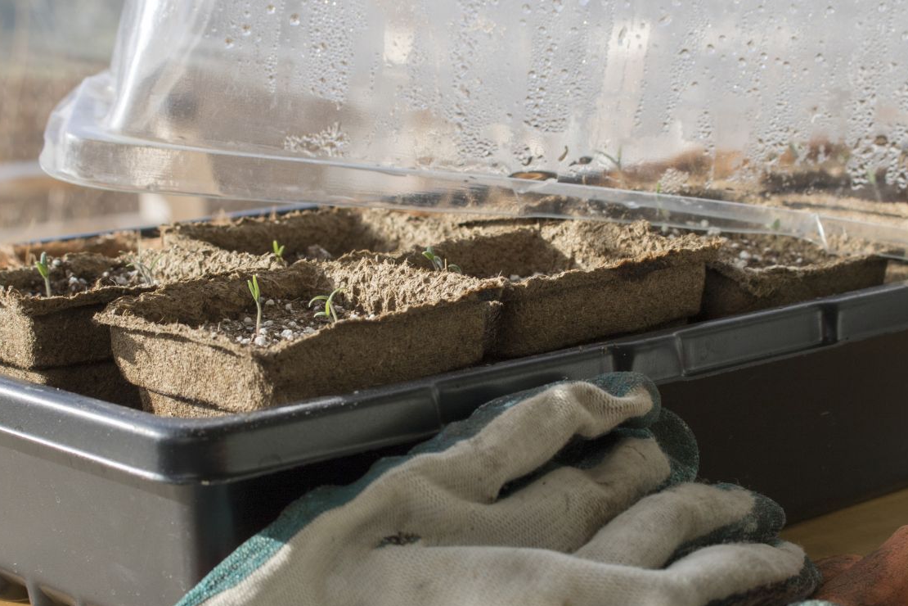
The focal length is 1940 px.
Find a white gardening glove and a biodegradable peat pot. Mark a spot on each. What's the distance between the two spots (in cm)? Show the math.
White gardening glove: at (454, 577), depth ≈ 46.5 cm
Biodegradable peat pot: at (305, 361), depth ≈ 49.7 cm
Offset in the image plane ≈ 6.4 cm
Depth offset = 49.7 - 46.5 = 3.2 cm
Distance = √(offset in the image plane² + depth offset²) = √(6.4² + 3.2²) = 7.2 cm
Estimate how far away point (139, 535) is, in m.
0.486
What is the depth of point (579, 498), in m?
0.496
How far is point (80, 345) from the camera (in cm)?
55.1
